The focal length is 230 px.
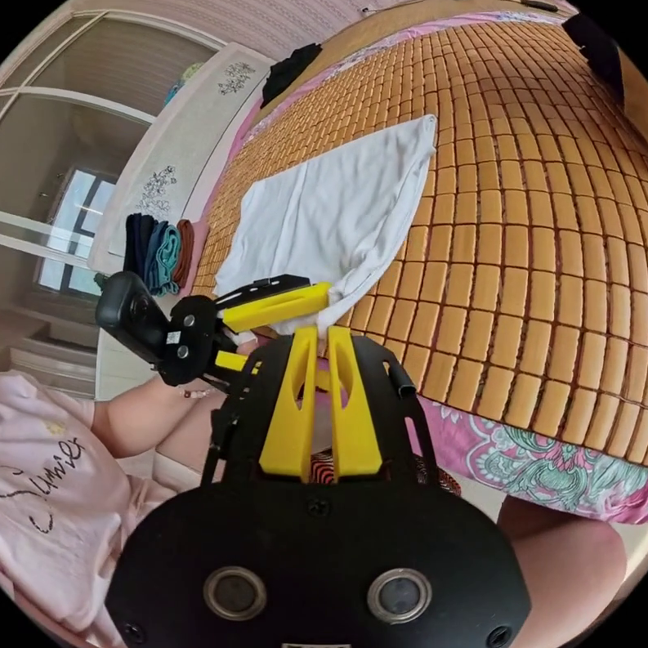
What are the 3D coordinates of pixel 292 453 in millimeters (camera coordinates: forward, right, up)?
(61, -9, -38)

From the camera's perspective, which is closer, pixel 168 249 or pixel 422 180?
pixel 422 180

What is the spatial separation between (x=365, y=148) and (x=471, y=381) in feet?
1.107

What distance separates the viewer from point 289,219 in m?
0.392

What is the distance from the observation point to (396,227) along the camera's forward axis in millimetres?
219

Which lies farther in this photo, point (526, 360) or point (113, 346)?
point (113, 346)

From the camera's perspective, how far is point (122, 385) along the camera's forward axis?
1.059m

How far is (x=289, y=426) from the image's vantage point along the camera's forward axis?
0.069 m

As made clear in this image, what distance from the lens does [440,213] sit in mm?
214

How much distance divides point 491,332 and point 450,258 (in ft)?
0.266

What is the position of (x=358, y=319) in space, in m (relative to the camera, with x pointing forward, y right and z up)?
(0.267, 0.040, 0.005)

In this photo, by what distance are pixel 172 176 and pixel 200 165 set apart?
0.174m

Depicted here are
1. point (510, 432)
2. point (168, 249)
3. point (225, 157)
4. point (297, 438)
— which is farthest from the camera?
point (225, 157)

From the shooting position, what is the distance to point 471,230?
188 mm

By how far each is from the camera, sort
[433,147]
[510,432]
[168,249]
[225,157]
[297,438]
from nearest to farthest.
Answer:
1. [297,438]
2. [510,432]
3. [433,147]
4. [168,249]
5. [225,157]

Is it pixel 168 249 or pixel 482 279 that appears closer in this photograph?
pixel 482 279

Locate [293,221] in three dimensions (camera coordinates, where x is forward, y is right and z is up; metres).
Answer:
(0.386, -0.053, 0.181)

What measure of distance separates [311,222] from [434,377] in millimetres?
282

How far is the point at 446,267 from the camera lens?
7.98 inches

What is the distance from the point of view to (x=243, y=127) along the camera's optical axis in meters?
1.076

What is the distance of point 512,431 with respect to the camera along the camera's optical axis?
0.460ft

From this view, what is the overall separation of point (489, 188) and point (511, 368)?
17.8 cm

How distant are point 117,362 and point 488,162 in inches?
66.61
